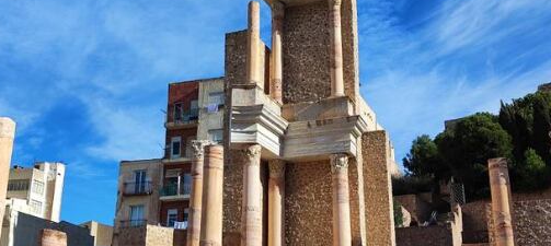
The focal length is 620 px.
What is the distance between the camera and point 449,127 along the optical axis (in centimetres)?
5495

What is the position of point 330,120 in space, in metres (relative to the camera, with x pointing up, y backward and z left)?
(0.06, -15.82, -1.40)

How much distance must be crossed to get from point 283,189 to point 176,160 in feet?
64.2

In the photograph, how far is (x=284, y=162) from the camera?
16.2 m

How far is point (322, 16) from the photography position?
58.2ft

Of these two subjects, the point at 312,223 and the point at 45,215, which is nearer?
the point at 312,223

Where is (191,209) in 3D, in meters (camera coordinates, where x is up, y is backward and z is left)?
(-2.42, -17.21, 2.36)

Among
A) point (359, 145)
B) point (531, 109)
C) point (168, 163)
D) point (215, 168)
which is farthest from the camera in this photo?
point (531, 109)

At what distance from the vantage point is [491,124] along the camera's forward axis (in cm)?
4083

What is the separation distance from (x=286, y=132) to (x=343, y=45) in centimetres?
328

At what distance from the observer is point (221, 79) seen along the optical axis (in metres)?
36.0

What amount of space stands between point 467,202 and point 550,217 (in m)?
15.5

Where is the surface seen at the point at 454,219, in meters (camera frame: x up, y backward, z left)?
(-4.09, -26.17, -7.58)

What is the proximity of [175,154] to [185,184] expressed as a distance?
7.78 ft

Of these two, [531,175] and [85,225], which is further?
[85,225]

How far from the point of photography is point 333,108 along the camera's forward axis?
53.0 ft

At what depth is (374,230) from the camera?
52.7 feet

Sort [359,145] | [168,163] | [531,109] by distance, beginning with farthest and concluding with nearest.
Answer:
[531,109] → [168,163] → [359,145]

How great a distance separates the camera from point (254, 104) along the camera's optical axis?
49.4 ft

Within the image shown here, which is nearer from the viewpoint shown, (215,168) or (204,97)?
(215,168)

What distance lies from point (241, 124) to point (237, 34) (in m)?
4.84

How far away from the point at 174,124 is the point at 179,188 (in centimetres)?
427

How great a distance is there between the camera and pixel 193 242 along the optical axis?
16612 mm
